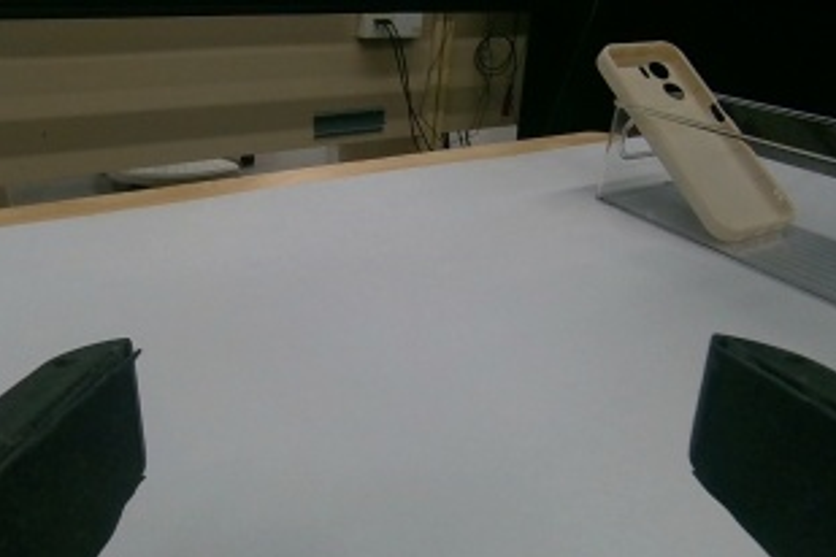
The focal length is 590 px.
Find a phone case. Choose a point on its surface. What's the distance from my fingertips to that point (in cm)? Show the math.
Where the fingertips would meet: pixel (408, 358), depth ≈ 11.2 cm
Phone case: pixel (734, 196), depth ≈ 39.9 cm
Forward = object depth - fingertip depth = 39.9 - 11.2 = 28.7 cm
Right of the fingertips ≈ 25.1 cm
Down from the fingertips ≈ -9.4 cm
Straight-line distance = √(forward² + right² + down²) = √(28.7² + 25.1² + (-9.4)²) = 39.3 cm
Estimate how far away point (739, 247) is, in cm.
37.8
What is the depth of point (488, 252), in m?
0.366
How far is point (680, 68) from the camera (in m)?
0.445
